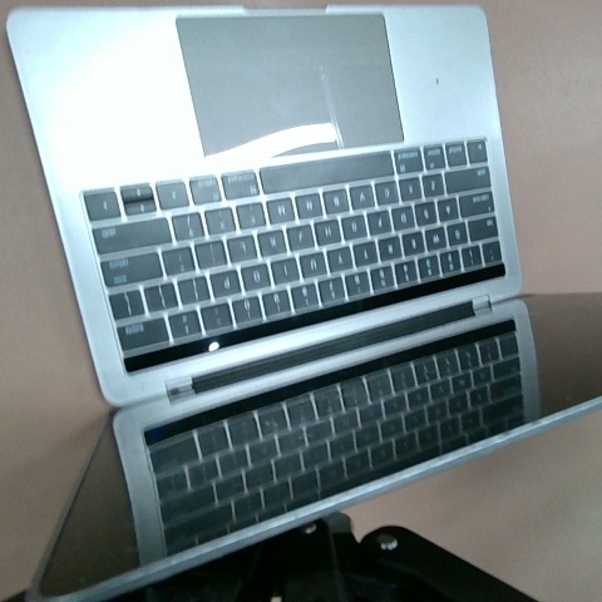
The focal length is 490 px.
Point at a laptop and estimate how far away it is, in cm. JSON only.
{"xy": [277, 182], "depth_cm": 29.8}
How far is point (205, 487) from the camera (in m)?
0.144
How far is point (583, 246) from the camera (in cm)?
40.1
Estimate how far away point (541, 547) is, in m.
0.412
